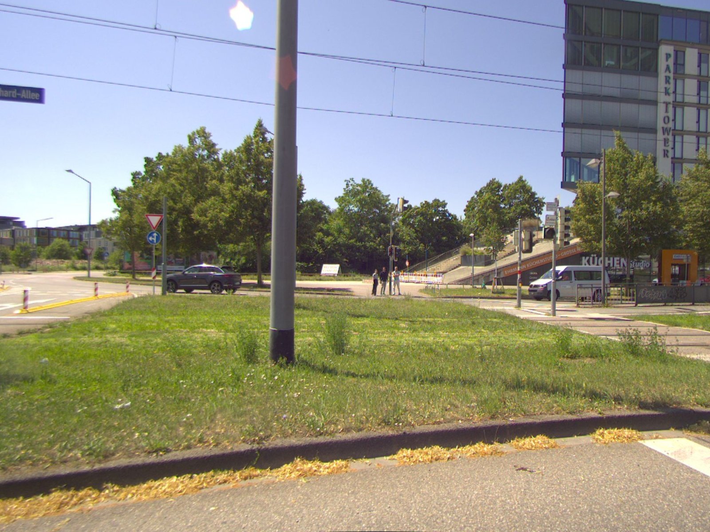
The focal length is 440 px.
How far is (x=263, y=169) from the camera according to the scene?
32857 millimetres

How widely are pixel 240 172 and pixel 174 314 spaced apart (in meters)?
25.3

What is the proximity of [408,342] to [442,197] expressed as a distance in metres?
70.1

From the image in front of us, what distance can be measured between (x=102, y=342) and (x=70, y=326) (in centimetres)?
236

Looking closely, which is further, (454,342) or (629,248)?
(629,248)

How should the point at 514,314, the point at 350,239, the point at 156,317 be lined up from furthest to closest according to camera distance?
the point at 350,239
the point at 514,314
the point at 156,317

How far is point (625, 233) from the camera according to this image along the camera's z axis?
2963 cm

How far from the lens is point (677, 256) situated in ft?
146

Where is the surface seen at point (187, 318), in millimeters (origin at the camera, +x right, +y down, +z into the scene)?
(-3997, 1209, 10659)

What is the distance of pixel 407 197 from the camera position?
2482 cm

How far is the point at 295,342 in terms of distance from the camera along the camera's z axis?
6.76 meters

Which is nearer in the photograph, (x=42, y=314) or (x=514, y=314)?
(x=42, y=314)

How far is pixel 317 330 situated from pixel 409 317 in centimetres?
666

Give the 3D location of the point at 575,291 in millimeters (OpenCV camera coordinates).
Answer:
(13326, 1464, 25672)

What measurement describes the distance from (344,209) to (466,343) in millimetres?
67311

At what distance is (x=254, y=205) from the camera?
3339cm

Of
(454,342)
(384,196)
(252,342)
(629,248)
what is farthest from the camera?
(384,196)

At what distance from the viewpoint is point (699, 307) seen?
17.0m

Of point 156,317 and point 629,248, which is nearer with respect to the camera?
point 156,317

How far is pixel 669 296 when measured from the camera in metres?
18.5

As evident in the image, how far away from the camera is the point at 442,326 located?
10602 mm

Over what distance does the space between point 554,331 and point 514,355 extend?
3346 mm

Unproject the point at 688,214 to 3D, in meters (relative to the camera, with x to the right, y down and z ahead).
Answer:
(27.02, -4.00, 33.93)
